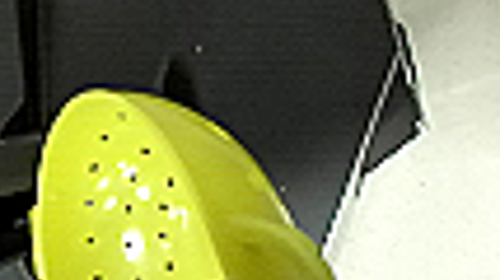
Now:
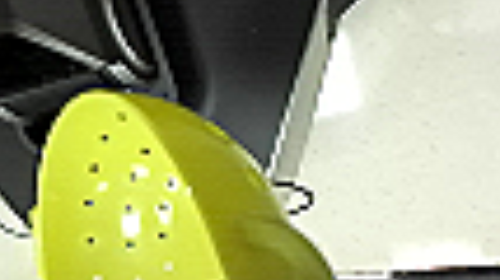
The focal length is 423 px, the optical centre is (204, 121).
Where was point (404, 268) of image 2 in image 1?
out of view
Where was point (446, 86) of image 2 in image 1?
[467, 244]
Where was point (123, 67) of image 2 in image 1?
hidden
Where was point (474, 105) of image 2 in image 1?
[497, 268]
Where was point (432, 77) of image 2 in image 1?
[452, 233]
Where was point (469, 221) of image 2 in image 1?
out of view
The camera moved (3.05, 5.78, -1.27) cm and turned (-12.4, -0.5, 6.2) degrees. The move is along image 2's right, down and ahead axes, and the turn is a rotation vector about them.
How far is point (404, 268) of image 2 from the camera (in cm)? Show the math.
Match in image 1: out of view, so can't triangulate
Depth by eye ≈ 74.6 cm
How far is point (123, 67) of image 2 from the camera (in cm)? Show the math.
Match in image 1: hidden, so can't triangulate
Depth by eye ≈ 39.5 cm
